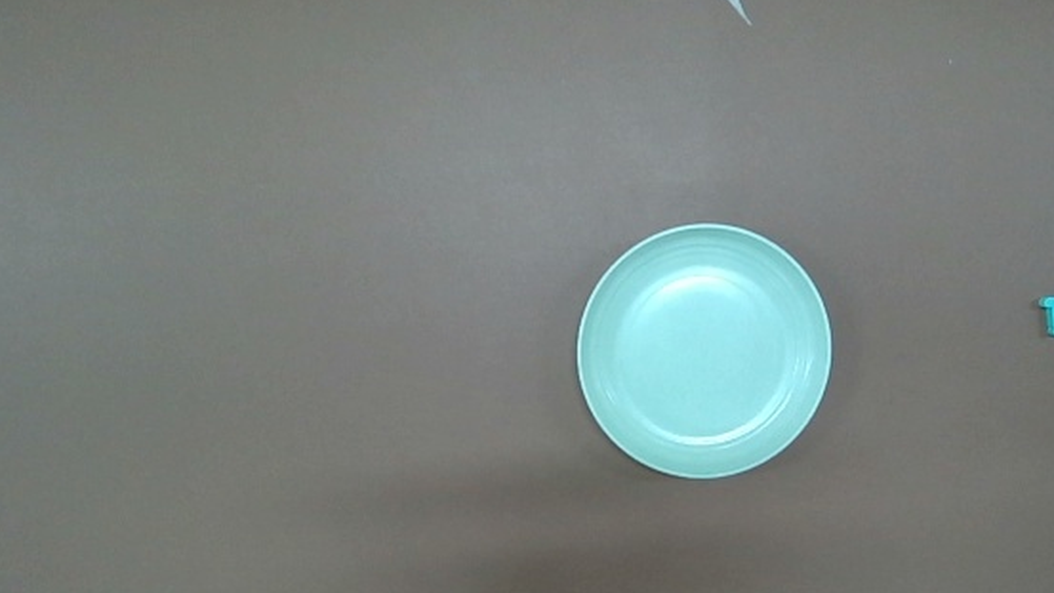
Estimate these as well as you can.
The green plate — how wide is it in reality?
19.6 centimetres
